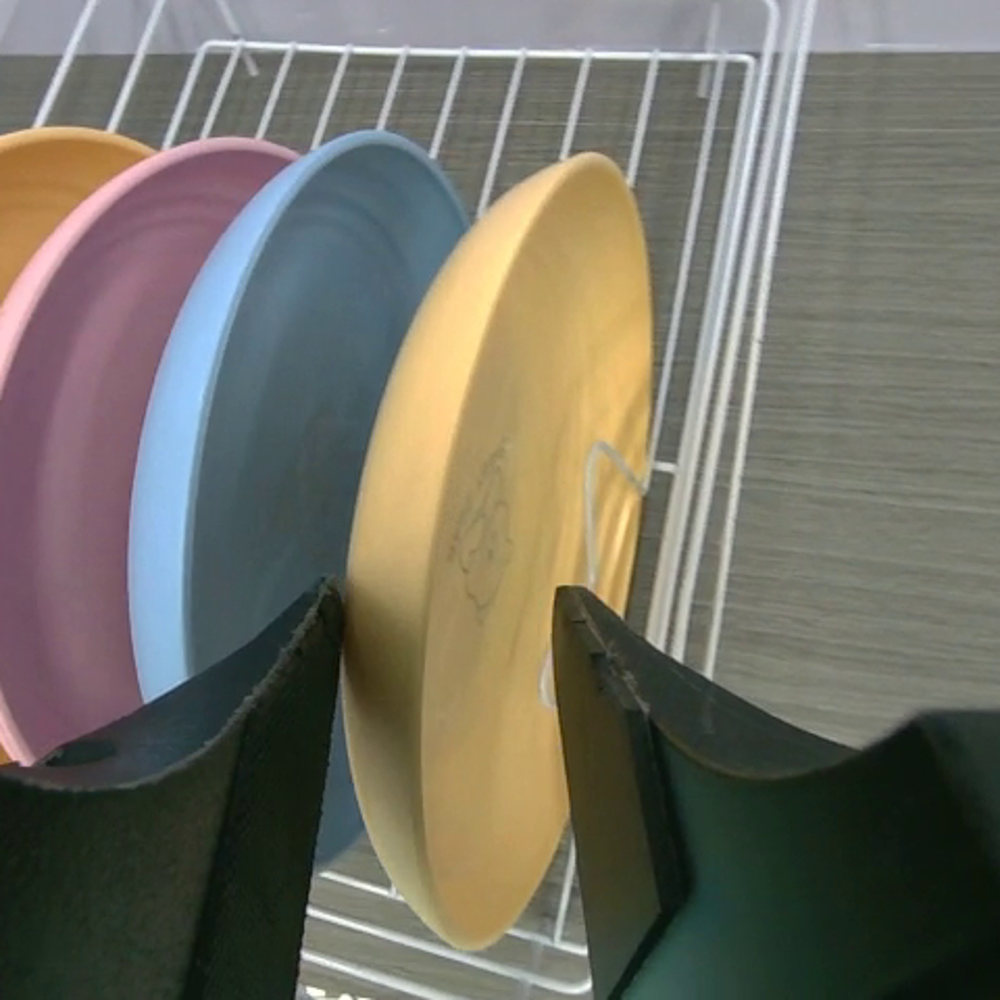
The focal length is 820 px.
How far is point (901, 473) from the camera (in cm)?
30.9
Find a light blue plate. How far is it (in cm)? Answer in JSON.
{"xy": [301, 303], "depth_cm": 19.6}
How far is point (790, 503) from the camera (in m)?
0.32
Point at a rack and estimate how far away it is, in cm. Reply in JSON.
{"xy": [486, 105], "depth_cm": 38.8}
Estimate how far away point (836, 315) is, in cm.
33.0
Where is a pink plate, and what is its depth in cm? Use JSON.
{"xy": [51, 415], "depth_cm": 17.8}
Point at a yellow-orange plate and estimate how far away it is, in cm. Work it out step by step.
Location: (523, 365)
Edge pixels: (408, 900), (572, 160)
Size in the image = √((572 - 408)² + (900 - 160)²) = 758 px
Actual size ≈ 15.5 cm
Distance = focal length · actual size / size in the image = 820 · 15.5 / 758 = 16.8 cm
